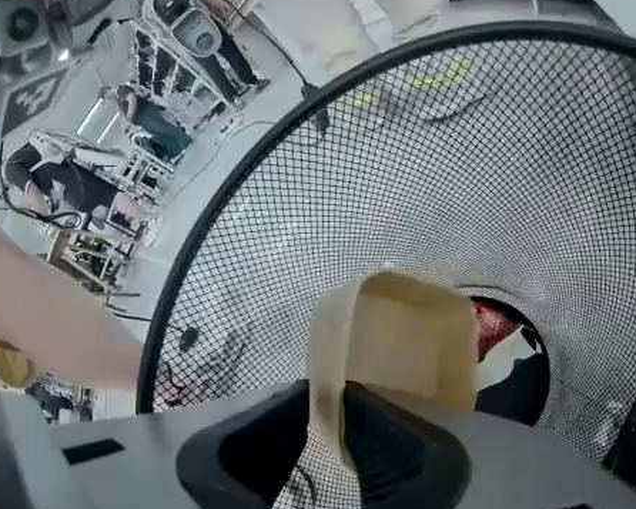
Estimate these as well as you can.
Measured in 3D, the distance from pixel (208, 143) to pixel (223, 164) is 1.143 m.
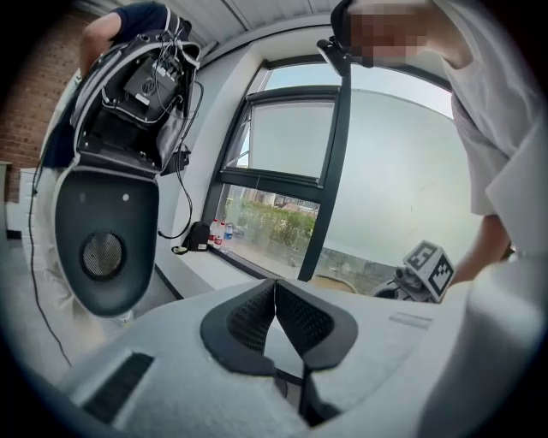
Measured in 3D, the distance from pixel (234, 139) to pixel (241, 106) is 0.378 m.
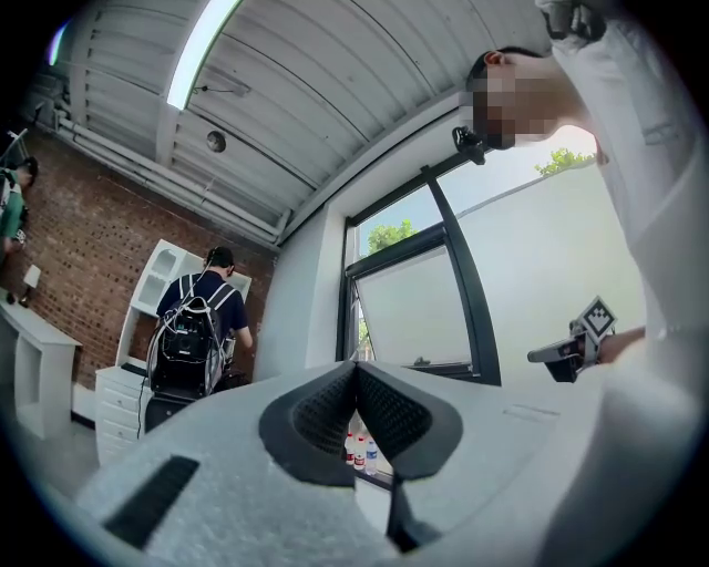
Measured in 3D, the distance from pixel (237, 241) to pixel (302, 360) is 1.835 m.
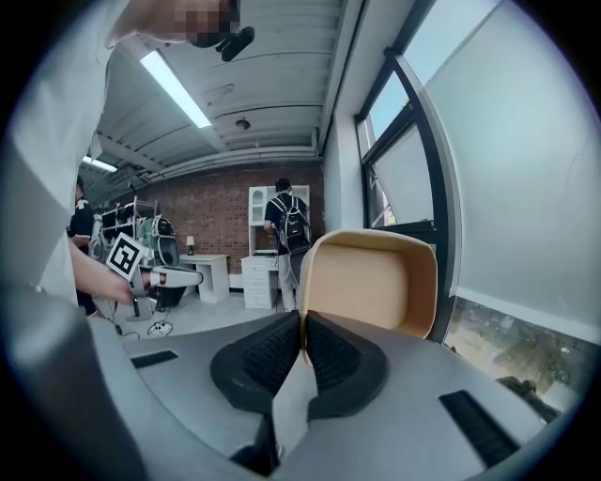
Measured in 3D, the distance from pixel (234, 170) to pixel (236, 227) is 1.218 m.
